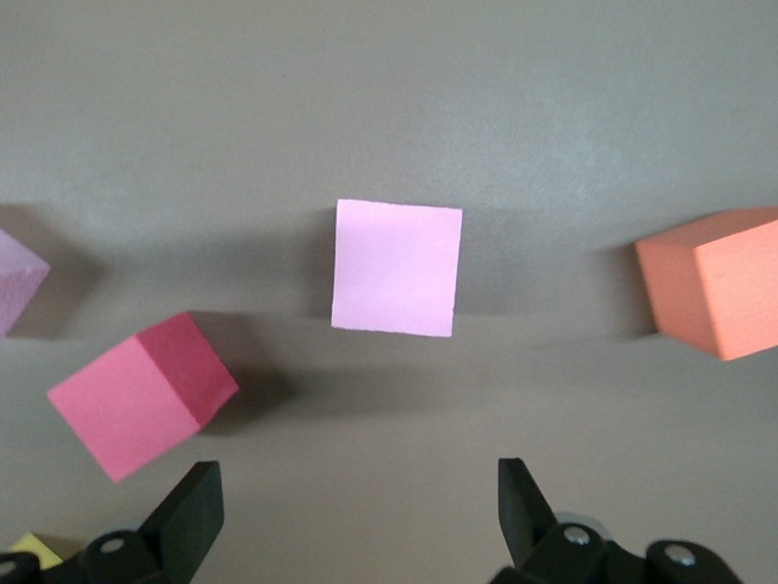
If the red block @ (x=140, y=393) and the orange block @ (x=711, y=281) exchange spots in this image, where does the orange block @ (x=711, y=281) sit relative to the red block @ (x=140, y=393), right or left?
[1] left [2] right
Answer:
[1]
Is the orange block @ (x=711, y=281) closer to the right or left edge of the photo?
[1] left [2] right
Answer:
[2]
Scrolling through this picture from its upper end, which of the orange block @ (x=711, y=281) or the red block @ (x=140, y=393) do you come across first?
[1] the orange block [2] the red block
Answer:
[1]
